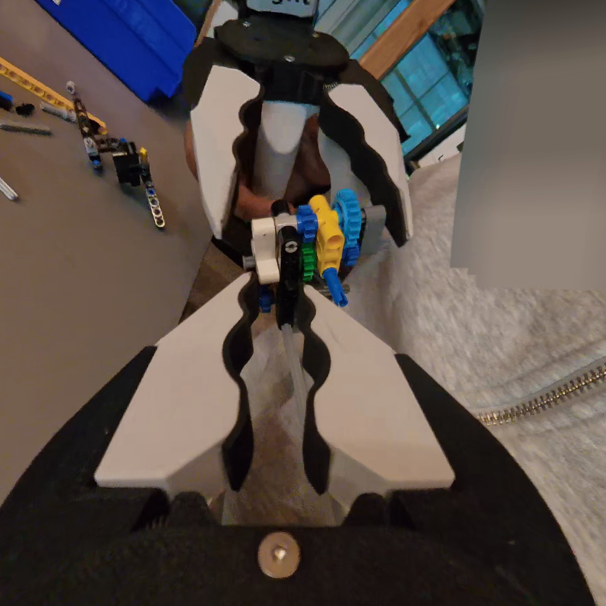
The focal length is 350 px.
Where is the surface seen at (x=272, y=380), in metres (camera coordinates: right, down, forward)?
(-0.018, 0.043, 0.194)

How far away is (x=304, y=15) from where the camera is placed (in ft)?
0.688

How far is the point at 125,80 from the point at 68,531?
0.488 meters

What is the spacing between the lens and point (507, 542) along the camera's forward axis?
0.056 metres

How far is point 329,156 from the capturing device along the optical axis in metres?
0.199

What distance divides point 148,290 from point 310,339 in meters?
0.164

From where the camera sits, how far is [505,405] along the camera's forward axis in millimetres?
149

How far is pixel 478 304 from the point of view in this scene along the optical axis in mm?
183

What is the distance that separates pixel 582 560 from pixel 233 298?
13.0 cm

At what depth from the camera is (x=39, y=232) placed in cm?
18.8

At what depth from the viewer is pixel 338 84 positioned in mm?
187

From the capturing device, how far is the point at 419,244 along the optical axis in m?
0.222

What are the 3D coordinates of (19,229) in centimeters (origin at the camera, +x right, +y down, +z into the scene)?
(-15.1, -3.9, 18.0)

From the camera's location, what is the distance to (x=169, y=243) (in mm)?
280

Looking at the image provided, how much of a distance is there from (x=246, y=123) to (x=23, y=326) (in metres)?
0.137

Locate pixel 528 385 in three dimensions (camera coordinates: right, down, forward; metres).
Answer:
(0.091, 0.034, 0.146)
